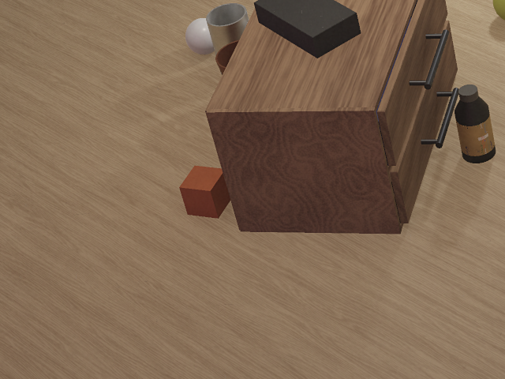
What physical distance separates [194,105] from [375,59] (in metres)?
0.527

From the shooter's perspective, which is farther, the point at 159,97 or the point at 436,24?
the point at 159,97

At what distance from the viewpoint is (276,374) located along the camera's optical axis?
2554 mm

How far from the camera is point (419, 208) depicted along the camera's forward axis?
109.42 inches

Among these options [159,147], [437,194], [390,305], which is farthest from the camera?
[159,147]

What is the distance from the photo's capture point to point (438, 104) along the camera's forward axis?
9.548 ft

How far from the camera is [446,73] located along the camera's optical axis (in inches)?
116.49

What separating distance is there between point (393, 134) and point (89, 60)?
86.8 centimetres

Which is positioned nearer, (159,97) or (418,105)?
(418,105)

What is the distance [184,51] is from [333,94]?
2.257 feet

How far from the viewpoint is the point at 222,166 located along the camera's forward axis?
2752 millimetres

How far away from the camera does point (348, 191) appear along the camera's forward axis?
106.86 inches

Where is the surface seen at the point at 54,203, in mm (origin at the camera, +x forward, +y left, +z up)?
(3002, 333, -23)

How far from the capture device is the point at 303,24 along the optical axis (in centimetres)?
275.3

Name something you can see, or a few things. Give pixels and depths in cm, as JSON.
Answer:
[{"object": "box", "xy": [309, 23], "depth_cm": 275.1}, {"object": "ball", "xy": [199, 37], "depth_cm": 322.0}]

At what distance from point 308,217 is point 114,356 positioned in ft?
1.232

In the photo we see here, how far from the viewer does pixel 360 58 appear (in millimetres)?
2715

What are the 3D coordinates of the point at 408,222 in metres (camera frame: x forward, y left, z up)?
(2.740, -0.239, -0.050)
